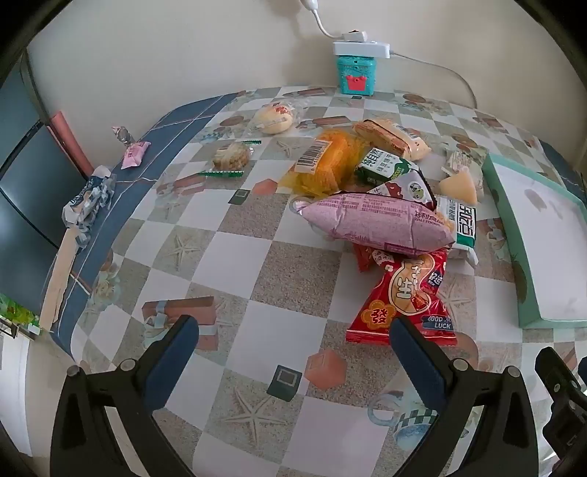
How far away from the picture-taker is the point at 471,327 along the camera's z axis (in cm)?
13.8

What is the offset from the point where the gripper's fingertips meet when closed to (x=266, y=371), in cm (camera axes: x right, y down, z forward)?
(-2.0, 5.5, 2.2)

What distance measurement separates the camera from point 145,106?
56.8 cm

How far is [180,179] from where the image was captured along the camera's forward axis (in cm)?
30.5

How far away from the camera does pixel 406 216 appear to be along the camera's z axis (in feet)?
0.409

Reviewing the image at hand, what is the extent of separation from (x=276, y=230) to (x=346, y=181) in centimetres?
9.2

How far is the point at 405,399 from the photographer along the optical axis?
0.123 meters

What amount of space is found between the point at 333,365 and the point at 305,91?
0.525m

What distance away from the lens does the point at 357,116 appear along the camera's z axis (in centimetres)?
32.4

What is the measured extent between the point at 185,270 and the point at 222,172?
13.8cm

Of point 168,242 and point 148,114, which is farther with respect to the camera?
point 148,114

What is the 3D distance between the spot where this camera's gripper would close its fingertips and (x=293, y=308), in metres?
0.048

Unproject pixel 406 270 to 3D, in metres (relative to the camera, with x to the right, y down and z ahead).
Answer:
(0.071, 0.011, 0.127)

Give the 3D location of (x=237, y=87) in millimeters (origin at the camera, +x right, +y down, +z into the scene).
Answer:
(-151, -456, 488)

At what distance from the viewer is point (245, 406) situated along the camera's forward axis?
138mm

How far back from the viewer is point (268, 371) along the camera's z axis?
6.01 inches

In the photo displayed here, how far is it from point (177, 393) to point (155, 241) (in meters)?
0.181

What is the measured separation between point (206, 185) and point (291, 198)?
128 millimetres

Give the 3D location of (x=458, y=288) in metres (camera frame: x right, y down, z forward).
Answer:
(0.146, 0.032, 0.158)

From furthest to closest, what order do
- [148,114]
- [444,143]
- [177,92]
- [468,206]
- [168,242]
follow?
[148,114] > [177,92] > [444,143] > [168,242] > [468,206]

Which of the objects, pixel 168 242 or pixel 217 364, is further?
pixel 168 242

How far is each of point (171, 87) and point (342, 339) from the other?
2.648ft

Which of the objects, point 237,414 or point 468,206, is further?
point 468,206

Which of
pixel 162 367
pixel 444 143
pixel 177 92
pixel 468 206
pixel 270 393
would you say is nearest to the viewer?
pixel 162 367

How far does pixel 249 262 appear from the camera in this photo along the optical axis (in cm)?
20.7

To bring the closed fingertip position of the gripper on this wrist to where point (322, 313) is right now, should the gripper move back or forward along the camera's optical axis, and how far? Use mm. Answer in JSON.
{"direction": "forward", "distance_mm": 41}

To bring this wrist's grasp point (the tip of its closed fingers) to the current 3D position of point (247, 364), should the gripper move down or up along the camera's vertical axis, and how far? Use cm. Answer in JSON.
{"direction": "down", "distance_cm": 5.2}
